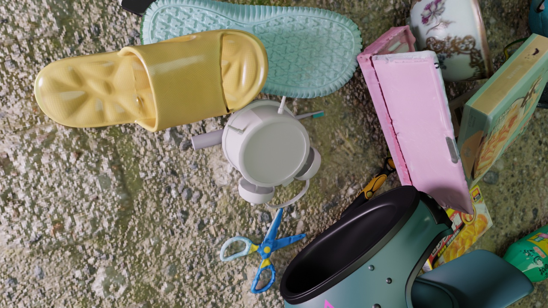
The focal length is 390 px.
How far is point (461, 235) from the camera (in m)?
0.592
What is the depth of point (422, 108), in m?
0.455
